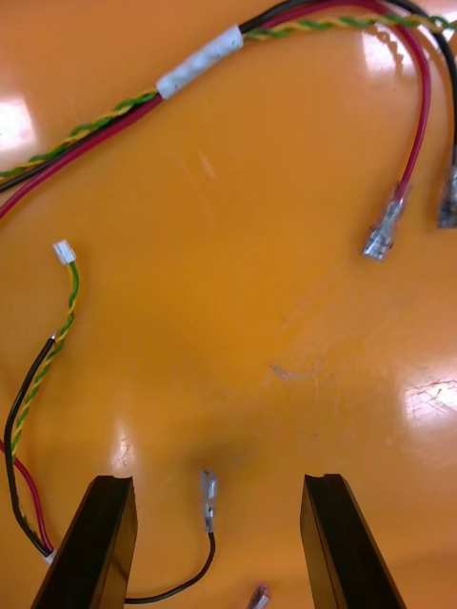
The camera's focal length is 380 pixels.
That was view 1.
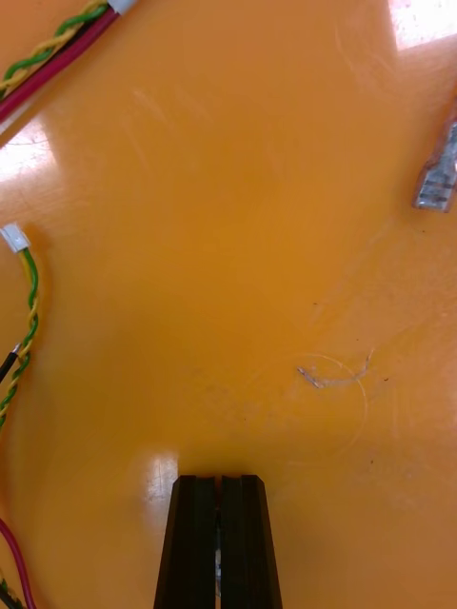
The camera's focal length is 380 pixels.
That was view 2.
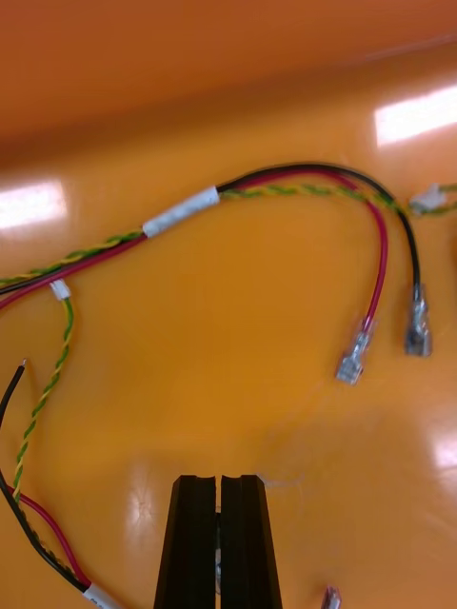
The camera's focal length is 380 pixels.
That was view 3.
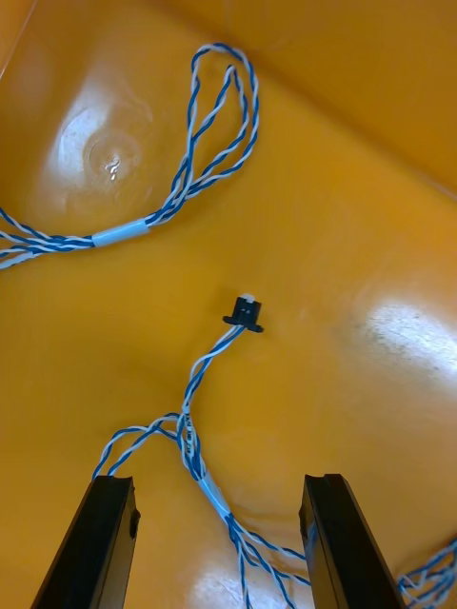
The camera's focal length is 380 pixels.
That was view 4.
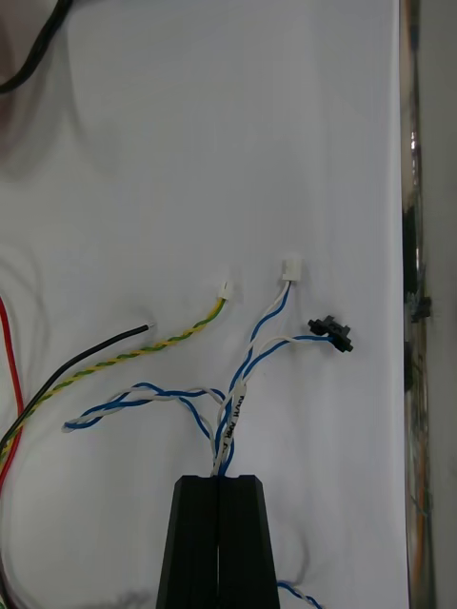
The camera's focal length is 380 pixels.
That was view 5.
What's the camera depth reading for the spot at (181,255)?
approximately 4.9 in

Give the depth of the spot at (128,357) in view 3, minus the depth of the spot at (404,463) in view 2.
1.0 in

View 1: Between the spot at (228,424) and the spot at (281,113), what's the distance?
approximately 3.8 in

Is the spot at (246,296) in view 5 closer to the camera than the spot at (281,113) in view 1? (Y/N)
N

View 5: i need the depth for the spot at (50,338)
approximately 5.2 in

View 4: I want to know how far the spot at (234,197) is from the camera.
approximately 5.5 in

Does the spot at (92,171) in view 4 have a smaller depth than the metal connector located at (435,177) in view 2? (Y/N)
N

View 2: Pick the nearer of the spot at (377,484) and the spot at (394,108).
the spot at (394,108)

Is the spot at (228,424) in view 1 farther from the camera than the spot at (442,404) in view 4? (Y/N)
N

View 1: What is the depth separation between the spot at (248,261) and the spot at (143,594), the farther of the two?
approximately 1.7 in

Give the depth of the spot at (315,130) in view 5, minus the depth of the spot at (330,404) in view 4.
-1.2 in

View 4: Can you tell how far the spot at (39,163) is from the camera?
approximately 5.3 in

